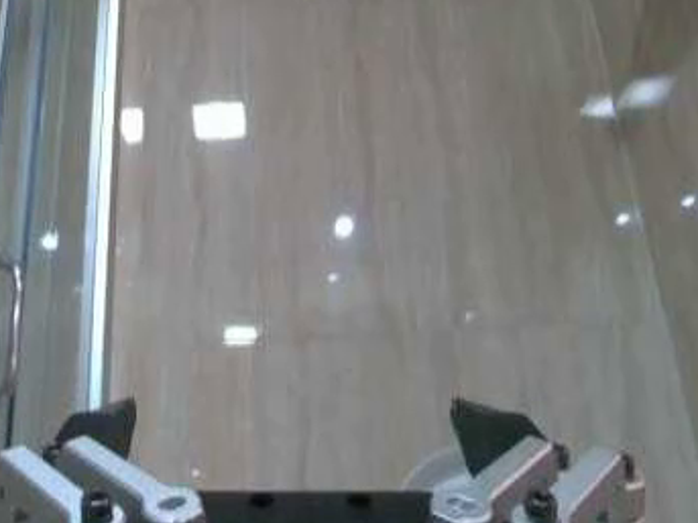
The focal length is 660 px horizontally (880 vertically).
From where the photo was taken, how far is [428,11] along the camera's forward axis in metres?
1.51

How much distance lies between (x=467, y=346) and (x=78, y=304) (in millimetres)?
709

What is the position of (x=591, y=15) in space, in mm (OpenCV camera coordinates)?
(539, -419, 1543)

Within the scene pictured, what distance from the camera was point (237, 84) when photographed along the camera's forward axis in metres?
1.39

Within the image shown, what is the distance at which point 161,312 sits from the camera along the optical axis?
4.006ft

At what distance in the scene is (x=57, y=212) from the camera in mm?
969

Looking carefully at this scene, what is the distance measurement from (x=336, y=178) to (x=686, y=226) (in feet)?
2.12

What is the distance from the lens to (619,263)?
138.9cm

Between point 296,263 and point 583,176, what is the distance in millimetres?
620

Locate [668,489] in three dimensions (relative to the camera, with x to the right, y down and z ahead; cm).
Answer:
(55.1, 29.5, 125.8)

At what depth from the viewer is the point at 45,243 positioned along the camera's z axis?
35.58 inches

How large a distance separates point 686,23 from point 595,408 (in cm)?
54.3

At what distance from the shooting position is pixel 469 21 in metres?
1.51

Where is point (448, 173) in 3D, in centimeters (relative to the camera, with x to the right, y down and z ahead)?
(20.1, -13.8, 140.0)

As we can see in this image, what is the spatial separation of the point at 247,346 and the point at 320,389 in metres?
0.15

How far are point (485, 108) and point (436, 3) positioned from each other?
0.22m

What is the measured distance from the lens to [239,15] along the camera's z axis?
1.44m

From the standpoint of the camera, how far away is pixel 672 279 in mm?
1341
